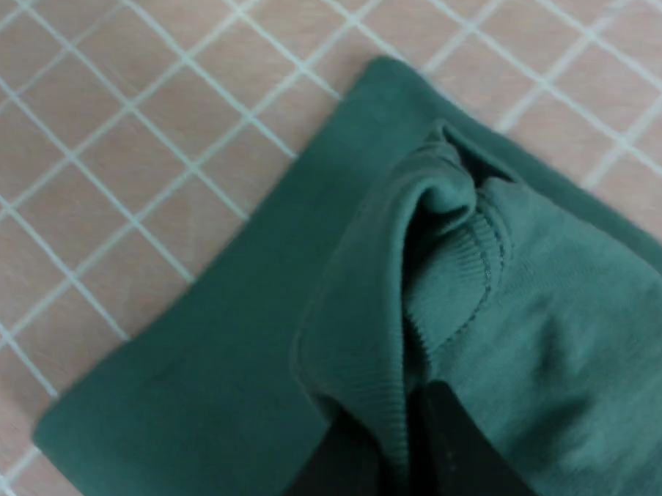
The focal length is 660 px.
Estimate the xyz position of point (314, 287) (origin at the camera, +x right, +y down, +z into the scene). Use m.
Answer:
(-0.008, 0.018, 0.310)

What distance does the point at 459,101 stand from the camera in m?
0.334

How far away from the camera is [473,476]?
81 mm

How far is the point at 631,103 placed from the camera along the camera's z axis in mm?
322

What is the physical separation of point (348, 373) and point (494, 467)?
0.028 meters

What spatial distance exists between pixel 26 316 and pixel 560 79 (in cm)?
28.6

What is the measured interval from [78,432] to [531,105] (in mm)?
262

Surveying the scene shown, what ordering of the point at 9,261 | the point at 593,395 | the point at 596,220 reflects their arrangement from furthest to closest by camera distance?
the point at 9,261
the point at 596,220
the point at 593,395

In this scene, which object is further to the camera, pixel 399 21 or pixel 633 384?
pixel 399 21

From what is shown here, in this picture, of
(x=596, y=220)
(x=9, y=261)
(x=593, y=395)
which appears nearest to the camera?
(x=593, y=395)

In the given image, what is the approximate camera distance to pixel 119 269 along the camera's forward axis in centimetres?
32.9

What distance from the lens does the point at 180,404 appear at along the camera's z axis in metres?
0.300

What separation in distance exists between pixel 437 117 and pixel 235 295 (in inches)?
5.12

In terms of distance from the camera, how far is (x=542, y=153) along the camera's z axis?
31.7 cm

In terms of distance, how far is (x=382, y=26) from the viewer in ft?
1.173

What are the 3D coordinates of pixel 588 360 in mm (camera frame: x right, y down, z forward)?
(84, 37, 213)

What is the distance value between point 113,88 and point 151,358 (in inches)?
6.02

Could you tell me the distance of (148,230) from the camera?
1.099ft

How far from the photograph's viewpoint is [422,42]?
0.351m

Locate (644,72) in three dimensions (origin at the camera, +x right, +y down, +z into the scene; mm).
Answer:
(157, -88, 327)

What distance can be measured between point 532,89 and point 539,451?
7.56 inches

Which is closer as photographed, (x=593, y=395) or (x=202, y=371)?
(x=593, y=395)

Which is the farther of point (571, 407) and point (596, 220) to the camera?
point (596, 220)
